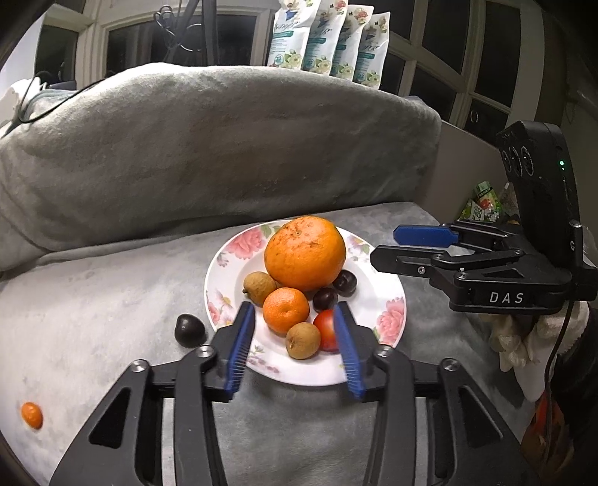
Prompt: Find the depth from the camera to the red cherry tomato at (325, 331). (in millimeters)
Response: 164 millimeters

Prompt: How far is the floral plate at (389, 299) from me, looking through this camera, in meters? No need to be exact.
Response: 0.20 meters

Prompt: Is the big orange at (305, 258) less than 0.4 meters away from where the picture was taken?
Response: Yep

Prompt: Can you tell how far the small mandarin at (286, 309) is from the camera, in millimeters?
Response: 168 millimeters

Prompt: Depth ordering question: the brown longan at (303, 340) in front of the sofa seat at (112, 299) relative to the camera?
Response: Yep

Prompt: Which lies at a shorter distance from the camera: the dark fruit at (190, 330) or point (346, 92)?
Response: The dark fruit at (190, 330)

